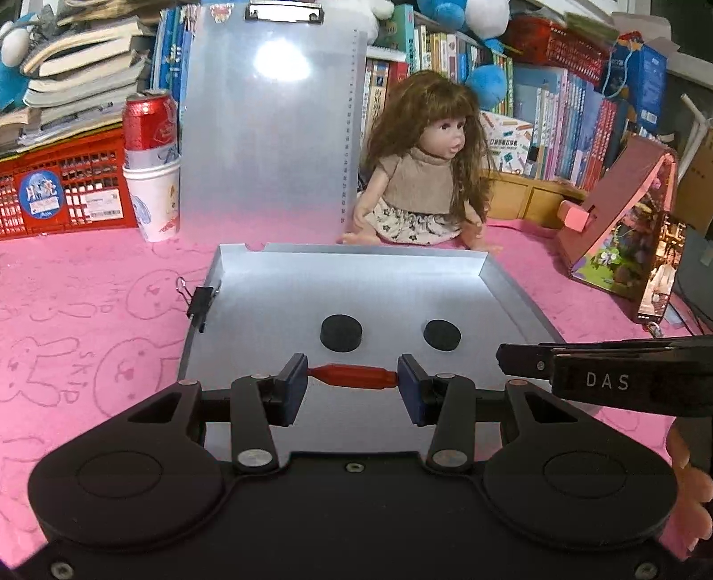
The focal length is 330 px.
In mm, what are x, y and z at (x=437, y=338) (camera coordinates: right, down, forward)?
(71, 50, 277)

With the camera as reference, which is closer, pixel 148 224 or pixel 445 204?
pixel 148 224

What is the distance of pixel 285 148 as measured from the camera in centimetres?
37.1

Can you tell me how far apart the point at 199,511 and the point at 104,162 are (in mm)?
464

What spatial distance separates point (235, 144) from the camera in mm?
356

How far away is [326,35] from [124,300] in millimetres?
381

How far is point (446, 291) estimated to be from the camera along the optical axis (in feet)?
1.127

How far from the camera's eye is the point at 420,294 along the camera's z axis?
13.10 inches

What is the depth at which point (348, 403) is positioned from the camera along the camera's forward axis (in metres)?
0.219

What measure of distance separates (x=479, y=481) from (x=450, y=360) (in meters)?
0.222

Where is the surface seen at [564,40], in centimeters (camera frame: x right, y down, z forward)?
(39.5, -45.2, 40.4)

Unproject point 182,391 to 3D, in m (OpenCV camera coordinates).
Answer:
(-0.050, 0.032, 0.083)

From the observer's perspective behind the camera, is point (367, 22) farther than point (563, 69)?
No

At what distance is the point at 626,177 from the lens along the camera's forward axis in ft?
1.138

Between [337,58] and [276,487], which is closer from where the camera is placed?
[276,487]

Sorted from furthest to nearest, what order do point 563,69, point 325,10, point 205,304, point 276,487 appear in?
point 563,69 > point 325,10 > point 205,304 > point 276,487

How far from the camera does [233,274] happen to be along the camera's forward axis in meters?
0.316

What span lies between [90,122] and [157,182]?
0.453 feet

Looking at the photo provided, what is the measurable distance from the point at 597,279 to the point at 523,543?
0.505m

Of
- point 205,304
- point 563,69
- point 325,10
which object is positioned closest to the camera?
point 205,304

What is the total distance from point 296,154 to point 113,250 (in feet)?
0.852

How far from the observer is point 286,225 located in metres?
0.396

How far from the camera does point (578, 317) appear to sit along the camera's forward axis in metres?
0.343
